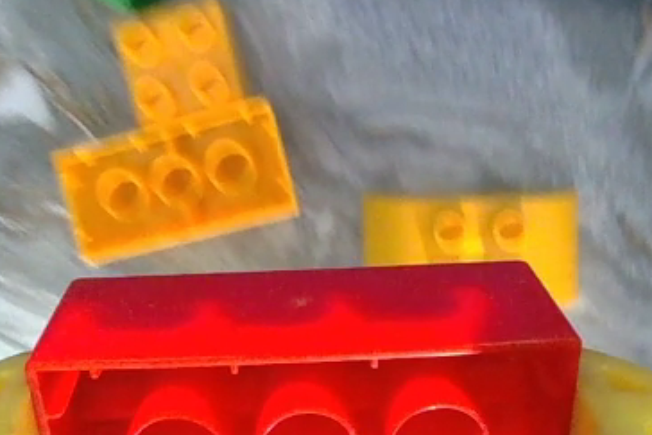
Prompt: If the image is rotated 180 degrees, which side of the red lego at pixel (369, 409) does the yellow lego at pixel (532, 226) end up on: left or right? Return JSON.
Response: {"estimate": "left"}

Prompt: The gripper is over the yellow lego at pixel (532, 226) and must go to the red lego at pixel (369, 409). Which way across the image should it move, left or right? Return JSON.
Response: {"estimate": "left"}

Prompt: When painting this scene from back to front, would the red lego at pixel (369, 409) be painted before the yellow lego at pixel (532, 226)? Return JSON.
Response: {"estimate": "no"}

